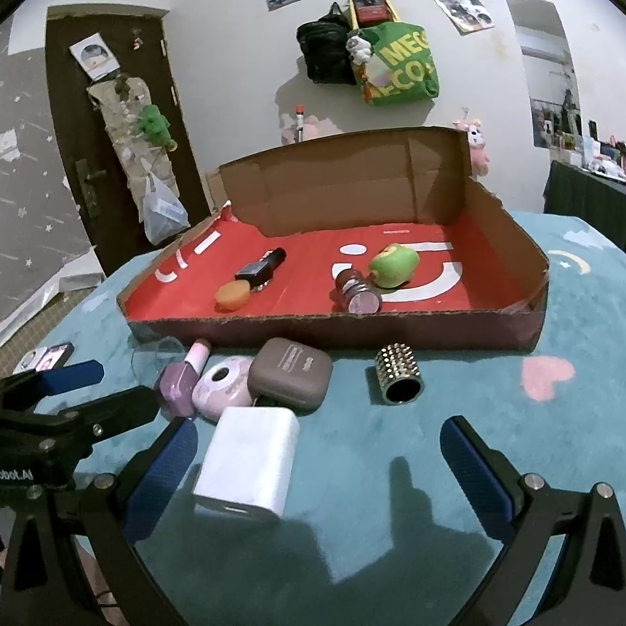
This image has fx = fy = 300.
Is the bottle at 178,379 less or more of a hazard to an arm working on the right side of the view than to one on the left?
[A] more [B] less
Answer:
[B] less
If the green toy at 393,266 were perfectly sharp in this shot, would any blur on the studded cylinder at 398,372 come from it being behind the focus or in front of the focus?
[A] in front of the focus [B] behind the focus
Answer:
[A] in front of the focus
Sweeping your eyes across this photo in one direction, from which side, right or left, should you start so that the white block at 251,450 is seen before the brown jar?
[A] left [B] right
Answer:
[A] left
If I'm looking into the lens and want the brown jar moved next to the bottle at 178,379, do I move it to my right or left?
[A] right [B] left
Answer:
[A] right
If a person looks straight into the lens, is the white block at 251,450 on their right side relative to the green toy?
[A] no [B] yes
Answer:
[B] yes
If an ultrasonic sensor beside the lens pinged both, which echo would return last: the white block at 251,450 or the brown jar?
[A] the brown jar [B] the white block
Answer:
[A] the brown jar
